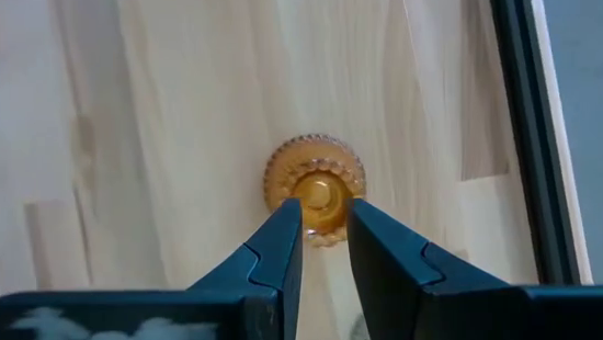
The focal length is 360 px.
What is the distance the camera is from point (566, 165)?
30.2 centimetres

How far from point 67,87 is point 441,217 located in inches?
12.42

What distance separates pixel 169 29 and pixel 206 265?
0.171 meters

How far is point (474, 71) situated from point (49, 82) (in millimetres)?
355

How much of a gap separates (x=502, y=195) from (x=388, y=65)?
147 mm

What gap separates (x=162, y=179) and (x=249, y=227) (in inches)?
2.76

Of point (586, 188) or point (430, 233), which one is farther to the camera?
point (586, 188)

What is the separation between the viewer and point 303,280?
10.00 inches

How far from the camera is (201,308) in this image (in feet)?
0.112

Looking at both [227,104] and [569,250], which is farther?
[569,250]

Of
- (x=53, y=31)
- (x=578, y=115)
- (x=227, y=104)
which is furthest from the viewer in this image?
(x=578, y=115)

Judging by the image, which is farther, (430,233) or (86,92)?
(86,92)

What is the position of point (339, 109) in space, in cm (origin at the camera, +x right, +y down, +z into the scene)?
(2.7, -4.3, 25.2)

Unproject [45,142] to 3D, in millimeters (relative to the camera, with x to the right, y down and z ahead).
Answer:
(-215, -24, 294)

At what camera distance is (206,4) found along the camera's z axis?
250 millimetres

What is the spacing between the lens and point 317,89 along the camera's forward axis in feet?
0.831

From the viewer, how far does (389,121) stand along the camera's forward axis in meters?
0.252

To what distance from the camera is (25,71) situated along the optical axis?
11.48 inches

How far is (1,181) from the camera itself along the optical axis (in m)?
0.294

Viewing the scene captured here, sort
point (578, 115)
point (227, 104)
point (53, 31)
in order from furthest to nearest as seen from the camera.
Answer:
1. point (578, 115)
2. point (53, 31)
3. point (227, 104)

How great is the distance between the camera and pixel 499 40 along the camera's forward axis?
0.954ft

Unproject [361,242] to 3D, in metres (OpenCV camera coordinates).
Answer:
(0.015, 0.019, 0.093)

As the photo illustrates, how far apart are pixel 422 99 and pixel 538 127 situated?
11.2 centimetres
